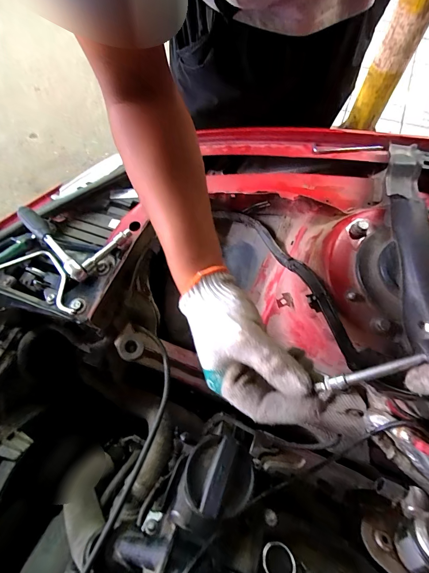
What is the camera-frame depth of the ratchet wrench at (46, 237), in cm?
49.1
